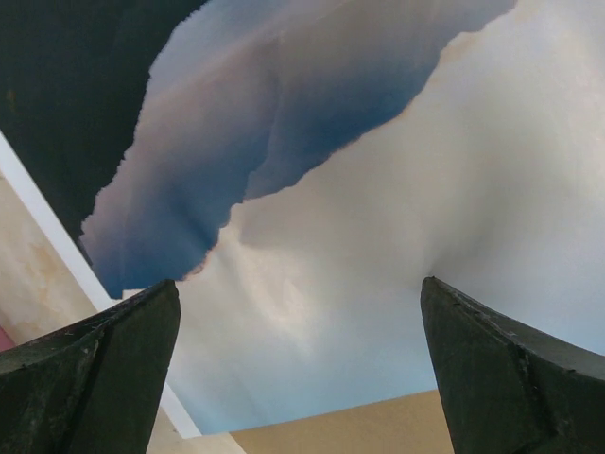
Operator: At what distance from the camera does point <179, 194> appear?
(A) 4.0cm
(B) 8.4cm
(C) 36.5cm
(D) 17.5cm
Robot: D
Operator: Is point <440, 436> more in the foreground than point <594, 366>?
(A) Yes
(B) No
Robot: B
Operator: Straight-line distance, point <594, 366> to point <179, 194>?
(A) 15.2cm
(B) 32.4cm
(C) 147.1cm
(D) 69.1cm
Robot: A
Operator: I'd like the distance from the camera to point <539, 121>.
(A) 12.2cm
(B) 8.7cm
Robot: A
